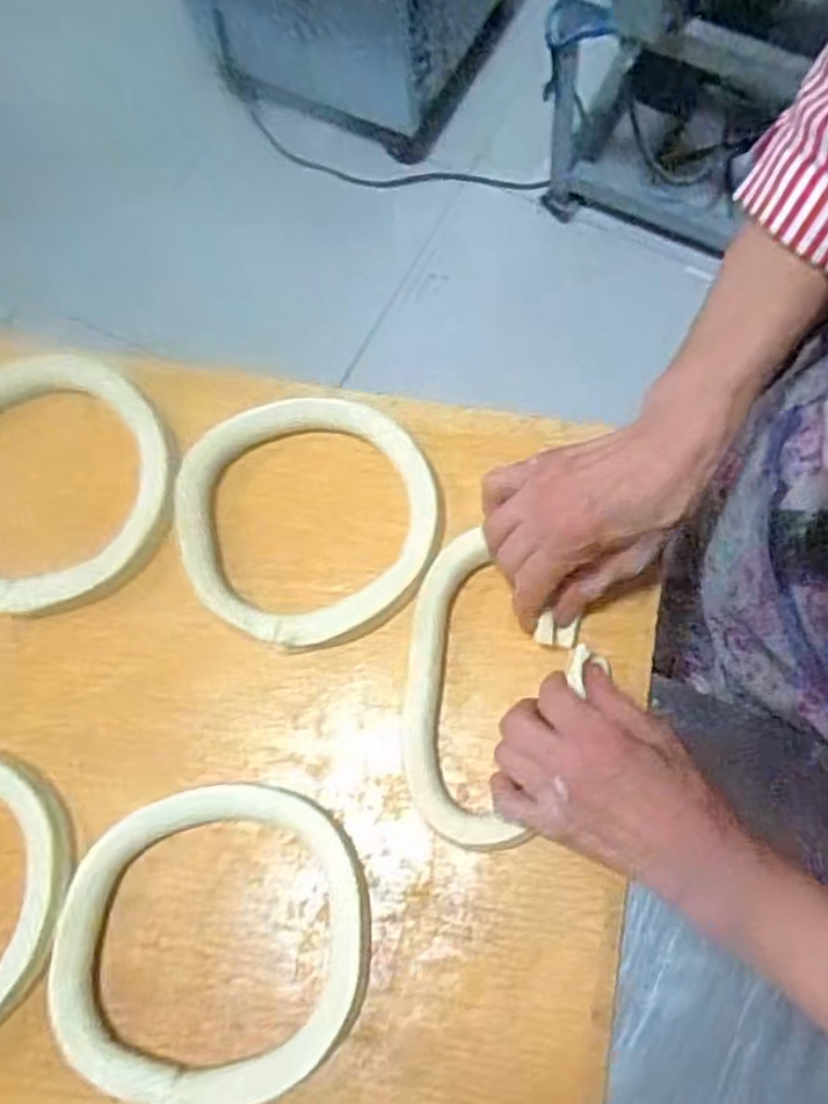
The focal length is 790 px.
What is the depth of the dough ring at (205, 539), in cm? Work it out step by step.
Edge pixels: (173, 523), (441, 523)
Physical size ~ 16.0 cm
Apparent size = 441 - 173 = 268 px
Distance from the camera = focal length * physical size / apparent size = 790 * 16.0 / 268 = 47.2 cm
